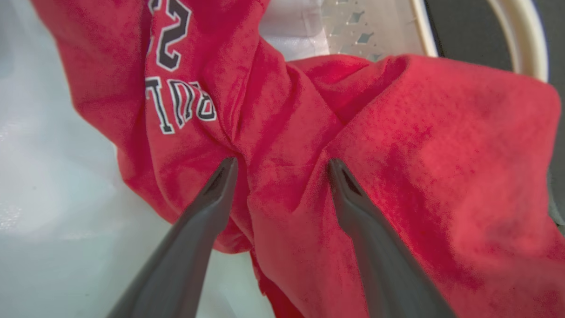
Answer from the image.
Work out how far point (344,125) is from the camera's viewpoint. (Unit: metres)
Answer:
That's 0.102 metres.
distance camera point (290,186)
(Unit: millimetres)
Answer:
Depth: 105 millimetres.
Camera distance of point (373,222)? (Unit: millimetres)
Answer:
Roughly 72 millimetres.
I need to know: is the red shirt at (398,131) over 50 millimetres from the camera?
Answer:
yes
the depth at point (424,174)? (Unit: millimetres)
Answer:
92 millimetres, roughly.
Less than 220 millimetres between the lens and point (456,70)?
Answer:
yes
